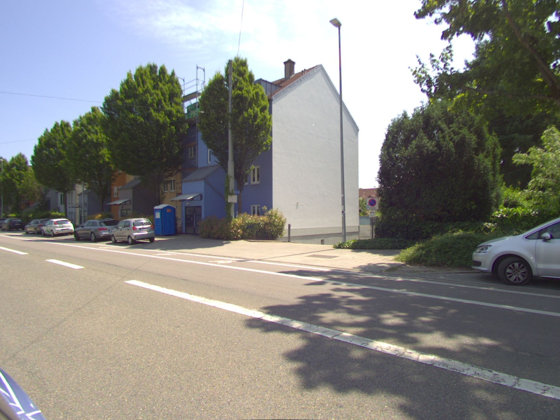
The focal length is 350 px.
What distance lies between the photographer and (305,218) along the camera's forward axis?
26386 millimetres

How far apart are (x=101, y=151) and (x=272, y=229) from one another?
2197cm

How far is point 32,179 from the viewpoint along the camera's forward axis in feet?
154

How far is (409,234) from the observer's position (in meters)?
15.7

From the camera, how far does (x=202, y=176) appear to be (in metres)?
25.7

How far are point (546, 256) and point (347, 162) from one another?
79.5 ft

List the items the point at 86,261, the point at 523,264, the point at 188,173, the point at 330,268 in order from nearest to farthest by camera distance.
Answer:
the point at 523,264 < the point at 330,268 < the point at 86,261 < the point at 188,173

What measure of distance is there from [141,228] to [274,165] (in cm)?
938

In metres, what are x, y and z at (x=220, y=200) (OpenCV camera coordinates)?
(-4.41, -0.69, 25.82)

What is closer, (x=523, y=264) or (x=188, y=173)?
(x=523, y=264)

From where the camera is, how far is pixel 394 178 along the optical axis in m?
15.5

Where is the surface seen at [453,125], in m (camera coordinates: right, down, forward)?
(7.31, -3.45, 14.62)

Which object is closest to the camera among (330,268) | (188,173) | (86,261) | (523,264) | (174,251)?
(523,264)

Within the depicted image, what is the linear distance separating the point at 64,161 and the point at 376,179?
129 ft

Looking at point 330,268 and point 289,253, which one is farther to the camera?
point 289,253

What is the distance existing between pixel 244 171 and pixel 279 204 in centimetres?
363

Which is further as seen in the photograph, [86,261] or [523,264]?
[86,261]

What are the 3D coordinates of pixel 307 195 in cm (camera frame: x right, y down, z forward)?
(213, -104, 2663)

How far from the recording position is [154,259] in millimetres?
12498

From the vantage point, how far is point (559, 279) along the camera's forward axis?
24.7ft

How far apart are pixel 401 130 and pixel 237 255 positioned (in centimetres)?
937

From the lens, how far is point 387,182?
15728 mm

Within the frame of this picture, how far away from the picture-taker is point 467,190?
14.2 meters
